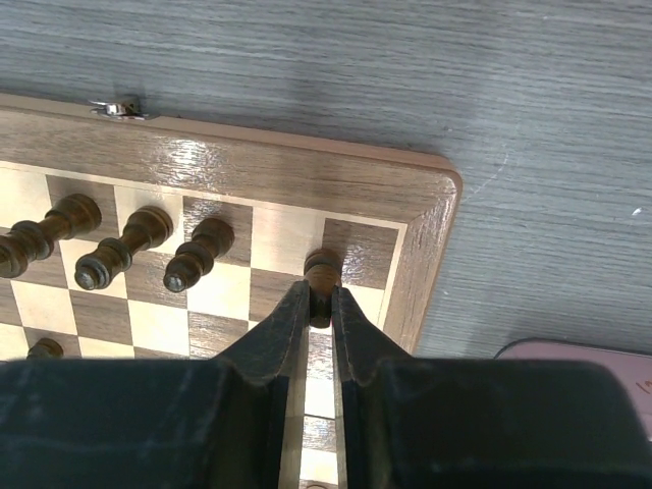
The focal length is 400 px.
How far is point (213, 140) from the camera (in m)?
0.157
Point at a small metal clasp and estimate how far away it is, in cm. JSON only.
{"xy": [120, 109], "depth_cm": 16.5}
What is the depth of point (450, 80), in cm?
16.0
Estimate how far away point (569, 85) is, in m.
0.157
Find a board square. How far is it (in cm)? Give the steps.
Location: (365, 247)
Edge pixels: (334, 250), (391, 260)
Size in the image = sqrt((391 - 334)^2 + (260 - 250)^2) = 58 px
Real size: about 2.5 cm
Distance from the camera = focal length * real size / size in the image = 400 * 2.5 / 58 = 17.2 cm
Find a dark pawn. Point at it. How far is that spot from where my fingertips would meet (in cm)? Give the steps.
Where the fingertips would meet: pixel (320, 292), depth: about 14.9 cm
Dark pawn: pixel (214, 236), depth: about 16.2 cm
Forward = object depth - fingertip depth = 16.2 - 14.9 = 1.3 cm
Right of the fingertips: about -4.3 cm
Down from the fingertips: about -2.1 cm
Straight-line distance = sqrt(forward^2 + right^2 + down^2) = sqrt(1.3^2 + (-4.3)^2 + (-2.1)^2) = 5.0 cm
